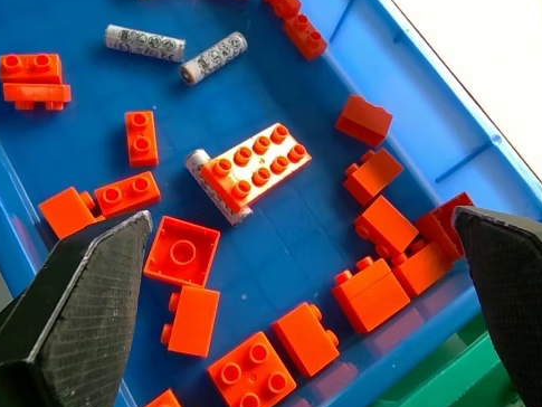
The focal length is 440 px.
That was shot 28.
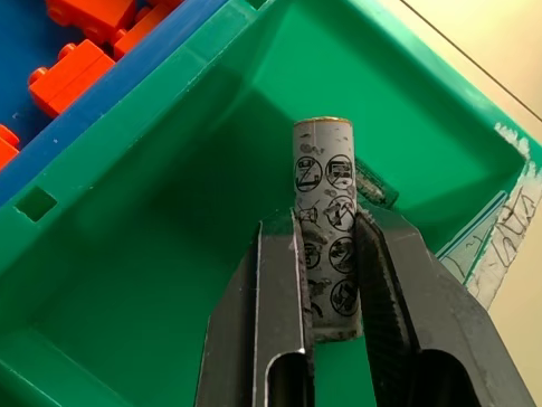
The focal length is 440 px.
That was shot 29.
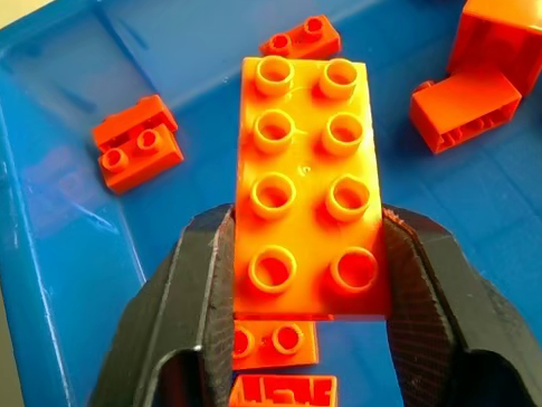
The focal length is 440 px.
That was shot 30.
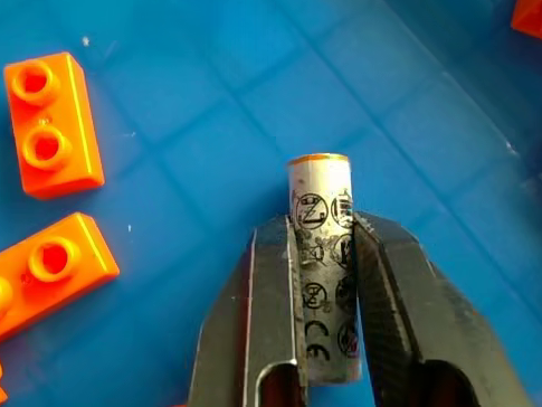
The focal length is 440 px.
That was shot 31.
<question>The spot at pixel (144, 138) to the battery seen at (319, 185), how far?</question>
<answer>approximately 4.6 centimeters</answer>
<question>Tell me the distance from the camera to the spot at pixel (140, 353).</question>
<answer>approximately 10.0 centimeters</answer>
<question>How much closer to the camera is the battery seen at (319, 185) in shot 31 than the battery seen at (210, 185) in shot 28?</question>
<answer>13.0 centimeters</answer>
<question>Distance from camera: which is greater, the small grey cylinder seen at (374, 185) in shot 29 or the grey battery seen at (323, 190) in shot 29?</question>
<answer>the small grey cylinder</answer>
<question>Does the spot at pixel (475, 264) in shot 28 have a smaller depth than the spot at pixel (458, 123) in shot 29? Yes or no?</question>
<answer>yes</answer>
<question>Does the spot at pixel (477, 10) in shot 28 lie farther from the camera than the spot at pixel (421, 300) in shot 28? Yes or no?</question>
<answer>yes</answer>
